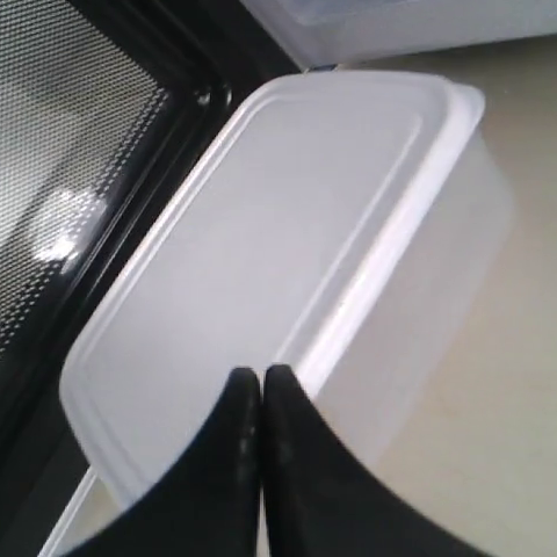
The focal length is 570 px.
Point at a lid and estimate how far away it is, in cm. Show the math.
Position in the image: (272, 252)
Edges: (113, 493), (389, 73)
Apparent span = sqrt((389 - 113)^2 + (493 - 73)^2) = 503 px
True span ≈ 18.4 cm
Distance = focal length * true span / apparent span = 570 * 18.4 / 503 = 20.9 cm
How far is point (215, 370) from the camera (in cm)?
19.7
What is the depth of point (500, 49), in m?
0.288
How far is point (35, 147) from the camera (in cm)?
26.6
